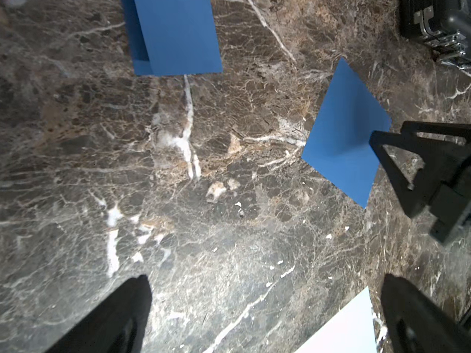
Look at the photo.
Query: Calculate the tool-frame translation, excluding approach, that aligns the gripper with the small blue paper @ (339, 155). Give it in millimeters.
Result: Right by 78mm, down by 43mm.
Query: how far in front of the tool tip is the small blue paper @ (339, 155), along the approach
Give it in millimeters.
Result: Roughly 176mm.
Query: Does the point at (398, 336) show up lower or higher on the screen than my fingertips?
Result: Lower.
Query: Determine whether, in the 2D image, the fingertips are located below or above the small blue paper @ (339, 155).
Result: Below.
